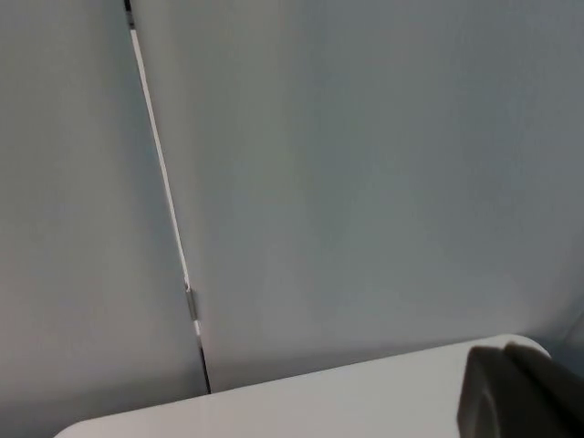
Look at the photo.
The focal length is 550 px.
The wall at (365, 182) sits 43.0 cm from the camera.
Along the camera's viewing axis, point (284, 263) is 47.5 cm out.
Checking point (49, 245) against point (181, 393), the one with less depth is point (49, 245).
In terms of distance to the camera, between point (505, 40) and point (177, 296) the larger belongs to point (177, 296).
The distance of point (177, 296) from the wall at (365, 182) is about 18.9 cm.
The Euclidean distance from point (284, 263) to point (49, 245) measures 18.4 cm.
In terms of distance to the camera, between point (548, 321) and point (277, 284) the larger belongs to point (548, 321).
The vector from point (277, 284) to point (548, 321) has a length of 31.5 cm.
